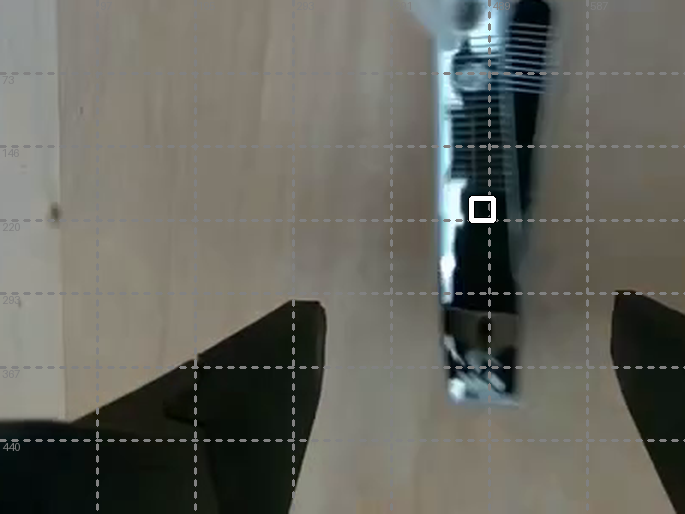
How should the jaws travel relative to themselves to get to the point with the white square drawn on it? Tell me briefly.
Looks like 0.004 meters right, 0.017 meters up and 0.012 meters forward.
